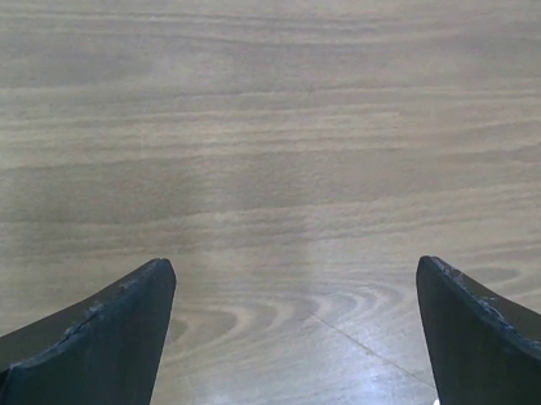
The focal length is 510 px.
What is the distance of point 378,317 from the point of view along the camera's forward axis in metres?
0.278

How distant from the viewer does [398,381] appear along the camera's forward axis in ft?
0.898

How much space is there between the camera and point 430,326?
13.7 cm

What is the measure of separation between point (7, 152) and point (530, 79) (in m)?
0.317

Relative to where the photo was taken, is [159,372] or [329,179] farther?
[329,179]

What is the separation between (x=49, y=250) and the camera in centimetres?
25.3

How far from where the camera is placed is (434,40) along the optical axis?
31.8cm

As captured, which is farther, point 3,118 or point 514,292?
point 514,292

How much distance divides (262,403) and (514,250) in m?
0.177

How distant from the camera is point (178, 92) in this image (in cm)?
28.0

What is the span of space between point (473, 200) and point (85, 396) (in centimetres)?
26.6

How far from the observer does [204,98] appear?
282 millimetres

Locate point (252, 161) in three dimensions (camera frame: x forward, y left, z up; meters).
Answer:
(0.280, 0.010, 0.022)

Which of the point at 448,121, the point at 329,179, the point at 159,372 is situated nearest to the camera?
the point at 159,372

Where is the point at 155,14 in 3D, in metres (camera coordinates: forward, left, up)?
(0.285, 0.063, 0.104)

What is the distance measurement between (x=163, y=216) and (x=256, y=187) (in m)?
0.052

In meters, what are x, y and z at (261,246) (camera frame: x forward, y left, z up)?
(0.273, 0.005, -0.024)

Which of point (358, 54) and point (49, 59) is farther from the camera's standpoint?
point (358, 54)

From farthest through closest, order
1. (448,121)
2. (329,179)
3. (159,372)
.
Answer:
(448,121) > (329,179) > (159,372)

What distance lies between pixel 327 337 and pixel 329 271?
3.6cm

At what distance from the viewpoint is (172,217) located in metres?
0.267

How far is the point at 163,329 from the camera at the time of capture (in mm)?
142

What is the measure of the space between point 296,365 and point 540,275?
164 mm
